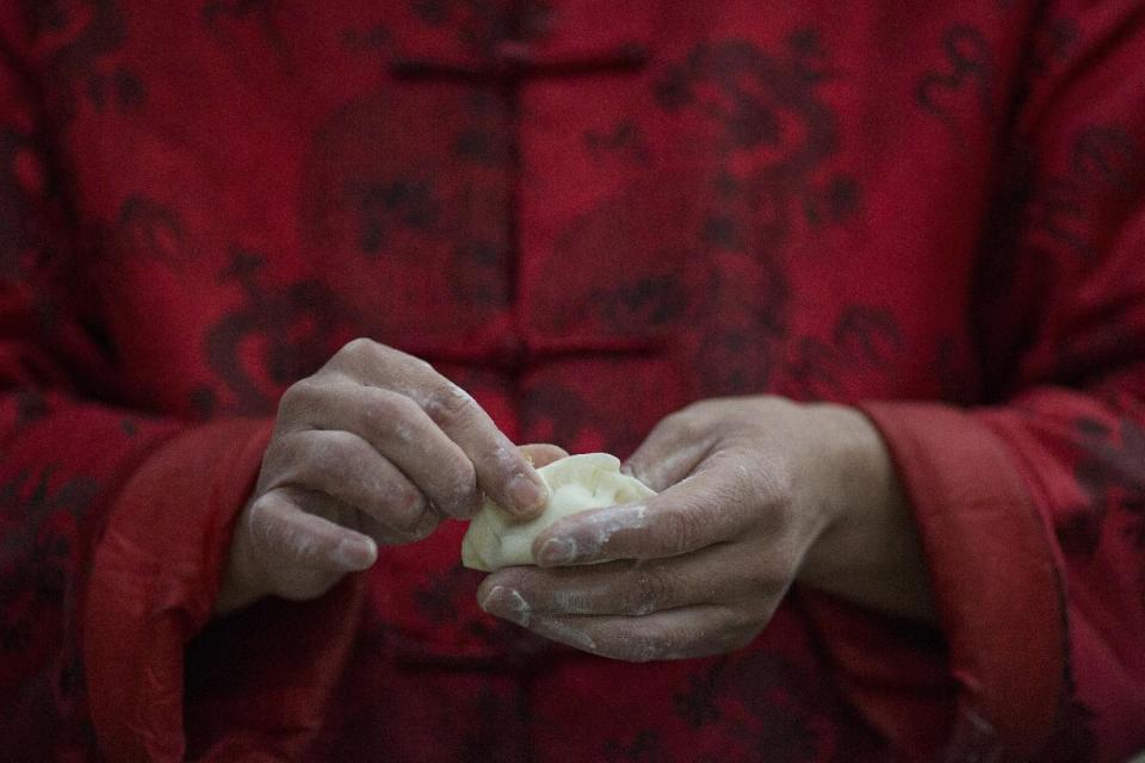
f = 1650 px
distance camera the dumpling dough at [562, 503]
Estimated at 56.8 cm.

